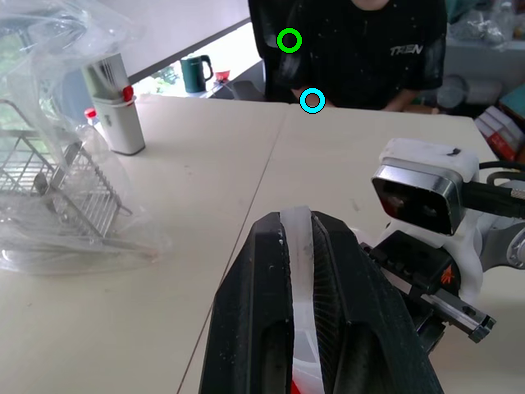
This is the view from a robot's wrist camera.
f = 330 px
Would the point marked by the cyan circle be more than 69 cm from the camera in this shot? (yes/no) Yes.
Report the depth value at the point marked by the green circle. 94.4 cm.
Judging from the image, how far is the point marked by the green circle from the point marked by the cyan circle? 19.1 cm.
